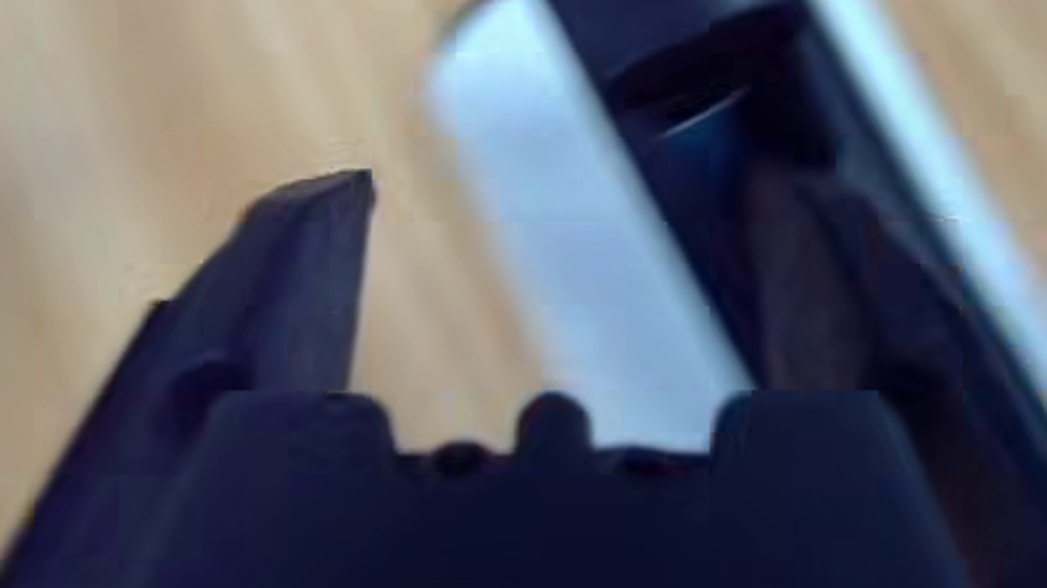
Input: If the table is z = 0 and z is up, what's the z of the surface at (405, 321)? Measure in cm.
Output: 0.0cm
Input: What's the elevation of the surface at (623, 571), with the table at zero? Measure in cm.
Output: 30.9cm
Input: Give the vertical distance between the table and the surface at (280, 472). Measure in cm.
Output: 30.2cm
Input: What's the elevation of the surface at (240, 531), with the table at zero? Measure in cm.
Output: 30.6cm
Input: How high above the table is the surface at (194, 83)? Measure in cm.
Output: 0.0cm
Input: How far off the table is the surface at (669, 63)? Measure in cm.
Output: 21.5cm
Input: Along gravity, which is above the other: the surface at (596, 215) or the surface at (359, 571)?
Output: The surface at (359, 571)
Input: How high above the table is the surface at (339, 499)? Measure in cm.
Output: 30.4cm
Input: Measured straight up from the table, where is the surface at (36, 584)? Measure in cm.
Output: 29.8cm
